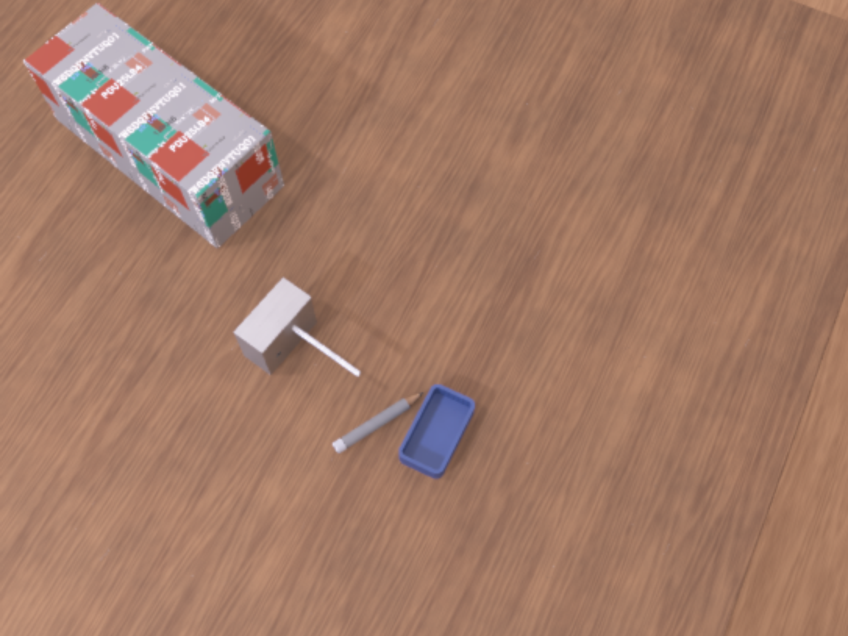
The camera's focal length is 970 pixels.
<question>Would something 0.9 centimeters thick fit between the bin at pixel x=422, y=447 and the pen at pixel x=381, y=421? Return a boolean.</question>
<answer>false</answer>
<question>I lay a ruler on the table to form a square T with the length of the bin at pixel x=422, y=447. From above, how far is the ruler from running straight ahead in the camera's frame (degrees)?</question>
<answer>64 degrees</answer>
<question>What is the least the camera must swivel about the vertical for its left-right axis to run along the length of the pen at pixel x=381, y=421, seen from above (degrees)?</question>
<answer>34 degrees</answer>
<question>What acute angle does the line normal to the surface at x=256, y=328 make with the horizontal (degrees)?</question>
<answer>90 degrees</answer>
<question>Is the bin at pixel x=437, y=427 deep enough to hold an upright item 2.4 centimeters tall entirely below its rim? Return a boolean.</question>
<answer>false</answer>
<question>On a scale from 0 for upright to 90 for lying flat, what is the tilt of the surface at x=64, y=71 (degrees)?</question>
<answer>90 degrees</answer>
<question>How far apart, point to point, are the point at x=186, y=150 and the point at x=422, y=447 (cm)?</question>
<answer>31.0 centimeters</answer>
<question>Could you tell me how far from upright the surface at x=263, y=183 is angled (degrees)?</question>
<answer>0 degrees</answer>
